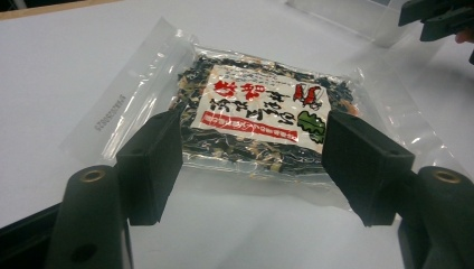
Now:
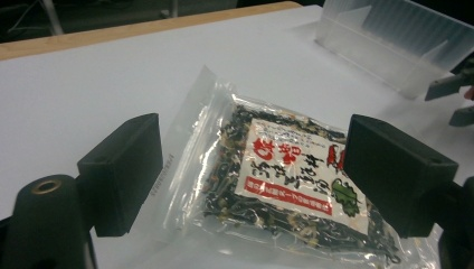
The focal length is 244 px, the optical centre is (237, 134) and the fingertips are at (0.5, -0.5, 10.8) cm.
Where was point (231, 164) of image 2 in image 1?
[189, 102]
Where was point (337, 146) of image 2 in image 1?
[304, 84]
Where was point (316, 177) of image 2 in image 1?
[281, 110]
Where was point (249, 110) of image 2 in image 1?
[212, 58]
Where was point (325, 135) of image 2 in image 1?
[293, 76]
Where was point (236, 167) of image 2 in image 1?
[194, 105]
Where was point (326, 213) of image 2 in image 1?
[292, 140]
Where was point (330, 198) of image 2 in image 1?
[296, 128]
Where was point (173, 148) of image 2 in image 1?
[125, 90]
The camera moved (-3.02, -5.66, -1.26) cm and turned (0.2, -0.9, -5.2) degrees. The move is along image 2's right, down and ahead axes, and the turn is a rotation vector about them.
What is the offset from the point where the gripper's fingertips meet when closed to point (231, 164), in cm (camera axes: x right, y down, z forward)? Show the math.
In image 1: (189, 102)
Lens distortion: small
With the camera's turn undone = (189, 102) rotated by (-0.2, 0.9, 5.2) degrees = (196, 99)
Parallax in y = 99 − 164 = -65 px
Pixels from centre = 99 − 134 = -35 px
Depth = (focal length × move down − pixels from centre × move ahead) ÷ parallax = (244 × (-5.66) − (-35) × (-1.26)) ÷ (-65) = (-1381.04 − 44.1) ÷ (-65) = -1425.14 ÷ (-65) = 21.9 cm
Right of the camera = (x − centre x) × depth ÷ focal length = (231 − 237) × 21.9 ÷ 244 = -0.5 cm
Down from the camera = (y − centre y) × depth ÷ focal length = (164 − 134) × 21.9 ÷ 244 = 2.7 cm
Offset = (right, down, depth) − fingertips = (-0.5, 2.7, 21.9) − (0.5, -0.5, 10.8) = (-1.0, 3.2, 11.1) cm
Is that point where the fingertips would close? no
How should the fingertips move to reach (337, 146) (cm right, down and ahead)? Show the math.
In image 1: (304, 84)
Lens distortion: small
With the camera's turn undone = (304, 84) rotated by (-0.2, 0.9, 5.2) degrees = (312, 91)
Parallax in y = 91 − 146 = -55 px
Pixels from centre = 91 − 134 = -43 px
Depth = (focal length × move down − pixels from centre × move ahead) ÷ parallax = (244 × (-5.66) − (-43) × (-1.26)) ÷ (-55) = (-1381.04 − 54.18) ÷ (-55) = -1435.22 ÷ (-55) = 26.1 cm
Right of the camera = (x − centre x) × depth ÷ focal length = (337 − 237) × 26.1 ÷ 244 = 10.7 cm
Down from the camera = (y − centre y) × depth ÷ focal length = (146 − 134) × 26.1 ÷ 244 = 1.3 cm
Offset = (right, down, depth) − fingertips = (10.7, 1.3, 26.1) − (0.5, -0.5, 10.8) = (10.2, 1.8, 15.3) cm
Is that point where the fingertips would close? no
